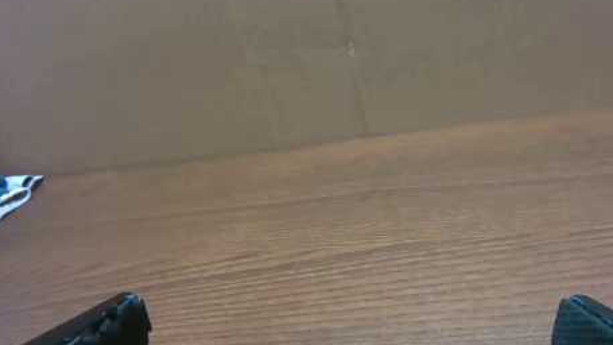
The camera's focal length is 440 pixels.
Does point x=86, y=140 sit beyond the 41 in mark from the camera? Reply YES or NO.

NO

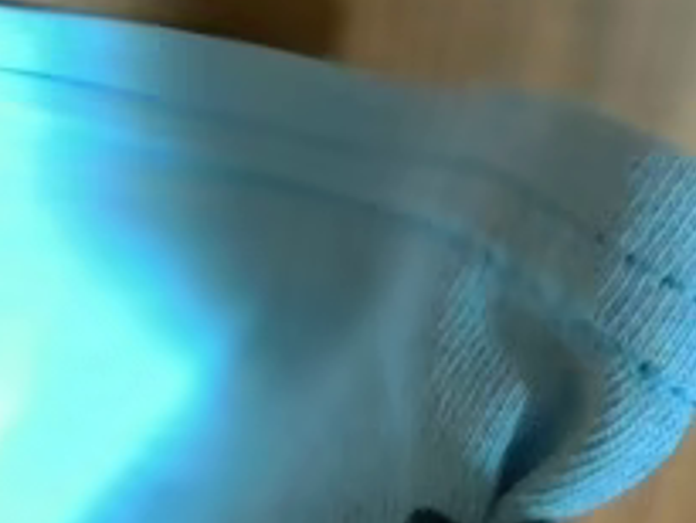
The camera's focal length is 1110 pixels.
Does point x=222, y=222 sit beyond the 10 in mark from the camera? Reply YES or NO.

NO

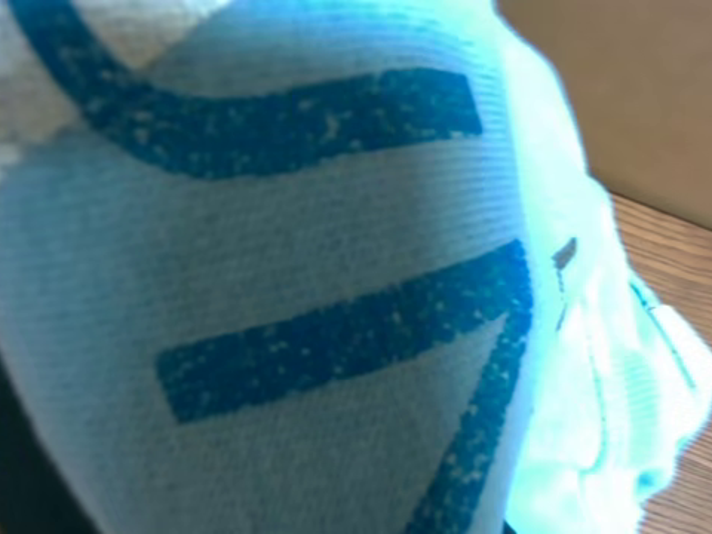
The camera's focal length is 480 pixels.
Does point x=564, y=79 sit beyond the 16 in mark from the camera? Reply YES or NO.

NO

